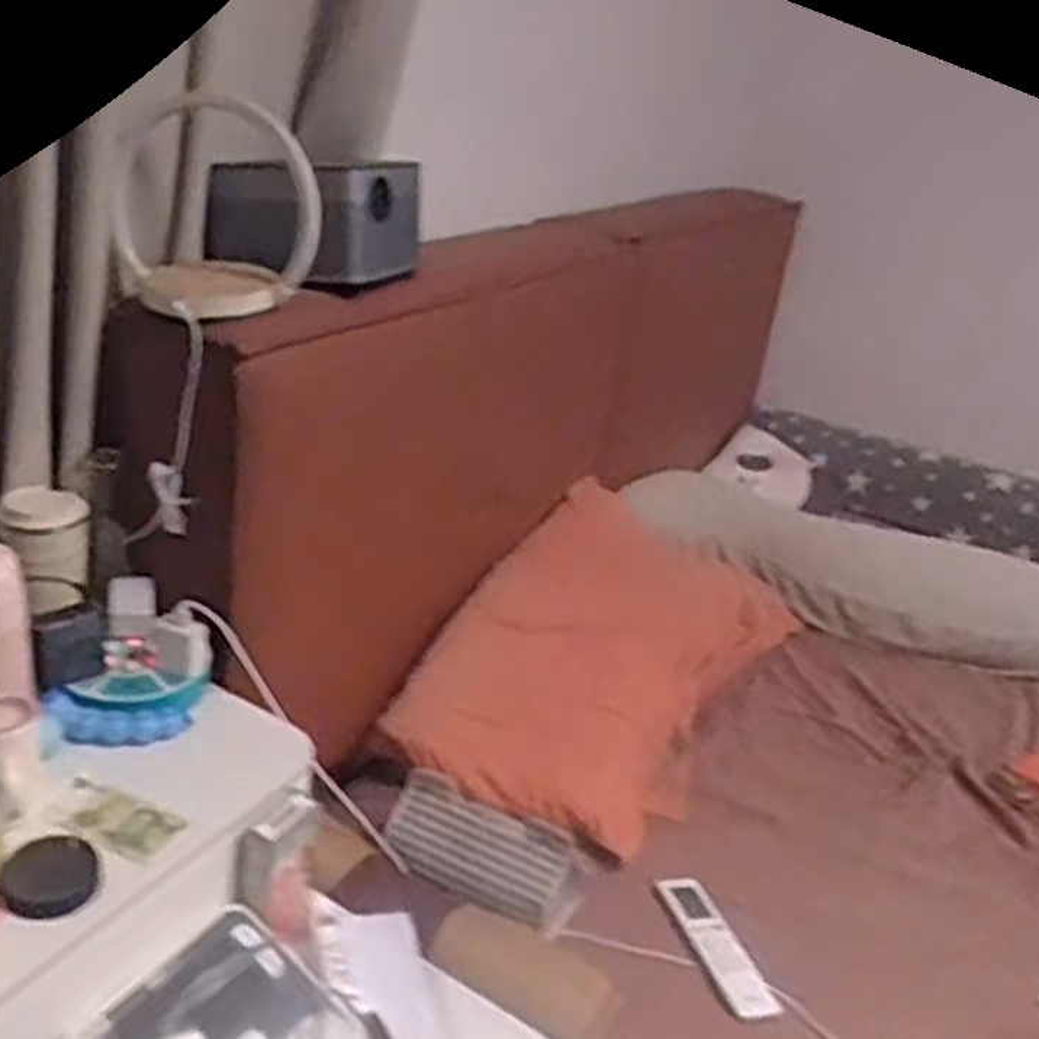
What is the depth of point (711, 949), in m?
1.17
